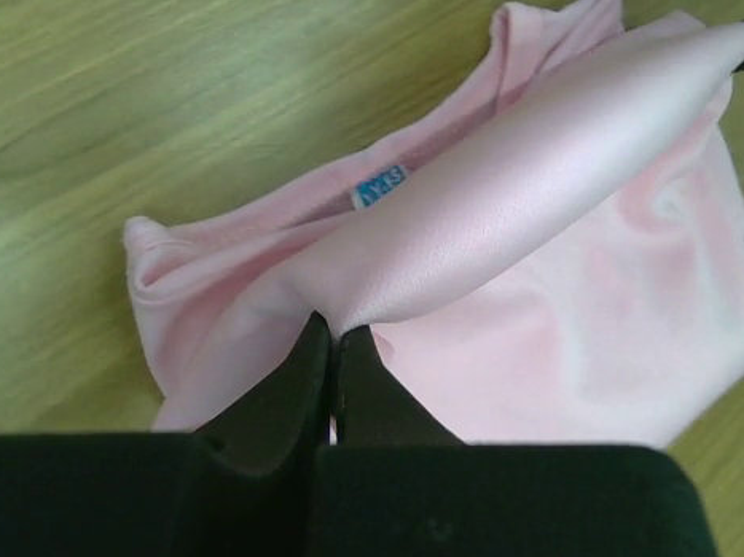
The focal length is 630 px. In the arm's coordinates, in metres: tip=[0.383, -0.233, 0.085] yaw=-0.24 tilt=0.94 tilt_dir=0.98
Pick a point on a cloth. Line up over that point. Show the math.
Cloth: pixel (518, 249)
Spot straight below the gripper: (263, 302)
Offset right in the picture ≈ 0.048 m
Offset up in the picture ≈ 0.018 m
Picture right, in the arm's axes = (cos(yaw), sin(yaw)) = (cos(-0.24), sin(-0.24)) = (0.971, -0.238)
Picture up, in the arm's axes = (-sin(yaw), cos(yaw)) = (0.238, 0.971)
Move = offset right × picture right + offset up × picture up = 0.048 × (0.971, -0.238) + 0.018 × (0.238, 0.971) = (0.051, 0.006) m
New position = tip + move = (0.383, -0.233) + (0.051, 0.006) = (0.434, -0.227) m
Length of the move = √(0.051² + 0.006²) = 0.051 m
Lined up before moving (within 0.02 m)? 0.051 ≥ 0.02, so no
